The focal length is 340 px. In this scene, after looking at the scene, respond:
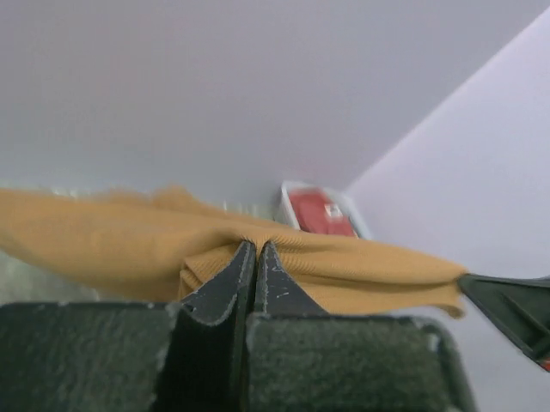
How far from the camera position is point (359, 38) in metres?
0.563

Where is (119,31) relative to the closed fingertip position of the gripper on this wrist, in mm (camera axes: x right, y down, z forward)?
(-193, -247, 282)

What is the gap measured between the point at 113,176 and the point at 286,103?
35.7 cm

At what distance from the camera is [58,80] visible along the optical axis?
457 millimetres

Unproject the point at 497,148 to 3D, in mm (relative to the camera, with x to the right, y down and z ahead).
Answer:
(476, -127, 709)

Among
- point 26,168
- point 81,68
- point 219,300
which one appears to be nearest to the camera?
point 219,300

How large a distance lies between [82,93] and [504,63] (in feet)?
2.658

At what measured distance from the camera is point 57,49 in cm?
42.5

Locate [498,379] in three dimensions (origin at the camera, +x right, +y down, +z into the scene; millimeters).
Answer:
(457, 349, 675)

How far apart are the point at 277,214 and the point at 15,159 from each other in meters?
0.566

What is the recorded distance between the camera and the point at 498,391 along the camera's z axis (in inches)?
26.52

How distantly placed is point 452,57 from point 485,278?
55.5 cm

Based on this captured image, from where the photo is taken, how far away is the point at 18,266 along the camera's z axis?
504mm

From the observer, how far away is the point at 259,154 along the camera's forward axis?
2.385 feet

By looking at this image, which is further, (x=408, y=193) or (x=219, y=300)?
(x=408, y=193)

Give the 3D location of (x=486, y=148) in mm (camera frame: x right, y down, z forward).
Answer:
(464, -129, 725)

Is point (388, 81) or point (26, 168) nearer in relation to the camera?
point (26, 168)

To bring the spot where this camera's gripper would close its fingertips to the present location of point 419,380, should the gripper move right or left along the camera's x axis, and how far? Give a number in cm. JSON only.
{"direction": "right", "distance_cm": 1.9}

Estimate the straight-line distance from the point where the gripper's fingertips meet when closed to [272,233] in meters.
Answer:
0.010

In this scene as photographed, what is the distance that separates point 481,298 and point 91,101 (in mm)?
555

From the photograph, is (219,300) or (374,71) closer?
(219,300)

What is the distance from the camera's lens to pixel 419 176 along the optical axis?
32.99 inches

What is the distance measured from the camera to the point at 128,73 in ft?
1.581

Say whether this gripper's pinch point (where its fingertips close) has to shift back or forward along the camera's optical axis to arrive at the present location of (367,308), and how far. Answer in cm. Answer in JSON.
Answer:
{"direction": "forward", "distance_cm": 6.8}

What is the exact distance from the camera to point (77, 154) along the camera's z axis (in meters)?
0.569

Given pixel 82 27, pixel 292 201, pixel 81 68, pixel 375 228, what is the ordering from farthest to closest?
pixel 375 228 → pixel 292 201 → pixel 81 68 → pixel 82 27
